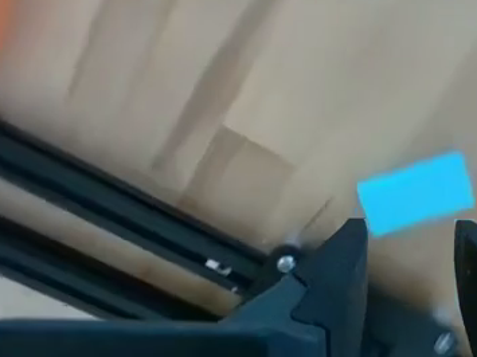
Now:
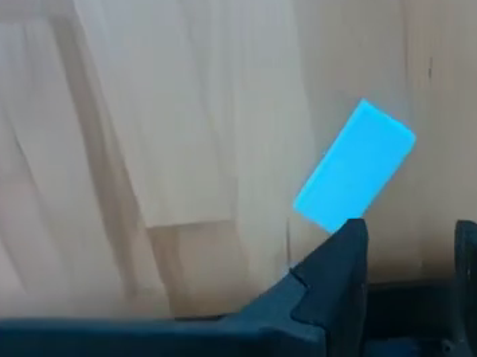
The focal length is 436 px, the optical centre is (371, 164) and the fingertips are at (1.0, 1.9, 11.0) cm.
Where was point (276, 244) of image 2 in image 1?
[306, 210]
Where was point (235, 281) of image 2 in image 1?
[253, 217]
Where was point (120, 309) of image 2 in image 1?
[138, 169]
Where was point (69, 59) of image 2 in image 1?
out of view
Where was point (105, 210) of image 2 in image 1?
[199, 90]
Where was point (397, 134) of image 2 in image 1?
[461, 190]
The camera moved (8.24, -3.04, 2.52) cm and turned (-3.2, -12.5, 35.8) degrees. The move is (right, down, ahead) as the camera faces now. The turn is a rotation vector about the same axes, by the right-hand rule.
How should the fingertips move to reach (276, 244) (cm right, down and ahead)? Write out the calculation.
Match in image 1: (306, 210)
Lens distortion: small
Corrected for the turn = (306, 210) rotated by (3.2, 12.5, -35.8) degrees = (427, 187)
Disparity in x = 427 - 276 = 151 px
Pixels from centre = 427 - 371 = 56 px
Depth = (focal length · move right - pixels from centre · move ahead) / disparity = (436 · 8.24 - 56 · 2.52) / 151 = (3592.64 - 141.12) / 151 = 3451.52 / 151 = 22.9 cm
Right of the camera = (x - centre x) · depth / focal length = (276 - 371) · 22.9 / 436 = -5.0 cm
Down from the camera = (y - centre y) · depth / focal length = (244 - 164) · 22.9 / 436 = 4.2 cm
Offset = (right, down, depth) - fingertips = (-5.0, 4.2, 22.9) - (1.0, 1.9, 11.0) = (-6.0, 2.3, 11.9) cm
Would the fingertips close on that exact spot? no
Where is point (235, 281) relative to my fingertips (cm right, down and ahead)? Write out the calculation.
Match in image 1: (253, 217)
Lens distortion: small
Corrected for the turn = (253, 217) rotated by (3.2, 12.5, -35.8) degrees = (389, 222)
Disparity in x = 389 - 235 = 154 px
Pixels from centre = 389 - 371 = 18 px
Depth = (focal length · move right - pixels from centre · move ahead) / disparity = (436 · 8.24 - 18 · 2.52) / 154 = (3592.64 - 45.36) / 154 = 3547.28 / 154 = 23.0 cm
Right of the camera = (x - centre x) · depth / focal length = (235 - 371) · 23.0 / 436 = -7.2 cm
Down from the camera = (y - centre y) · depth / focal length = (281 - 164) · 23.0 / 436 = 6.2 cm
Offset = (right, down, depth) - fingertips = (-7.2, 6.2, 23.0) - (1.0, 1.9, 11.0) = (-8.2, 4.3, 12.0) cm
Would the fingertips close on that exact spot? no
